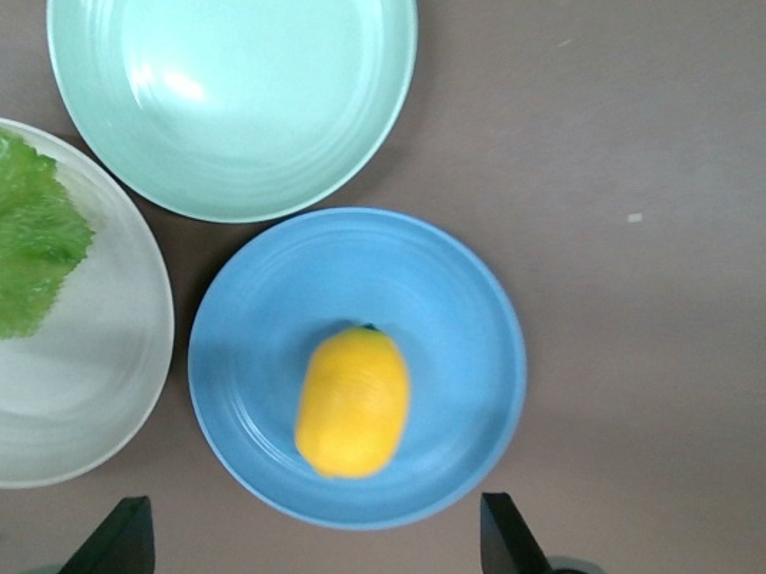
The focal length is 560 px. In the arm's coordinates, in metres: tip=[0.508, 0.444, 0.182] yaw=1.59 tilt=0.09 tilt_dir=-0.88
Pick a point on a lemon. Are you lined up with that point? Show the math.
Lemon: at (355, 401)
Going straight down, the gripper lands at: (349, 369)
Offset right in the image ≈ 0.003 m
Offset up in the image ≈ -0.016 m
Image right, in the arm's axes = (cos(yaw), sin(yaw)) = (cos(1.59), sin(1.59)) = (-0.019, 1.000)
Image up, in the arm's axes = (-sin(yaw), cos(yaw)) = (-1.000, -0.019)
Move = offset right * image right + offset up * image up = 0.003 * (-0.019, 1.000) + (-0.016) * (-1.000, -0.019) = (0.016, 0.003) m
Target = tip + move = (0.508, 0.444) + (0.016, 0.003) = (0.524, 0.447) m
Distance to move = sqrt(0.016^2 + 0.003^2) = 0.016 m
Lined up (within 0.02 m)? 0.016 < 0.02, so yes
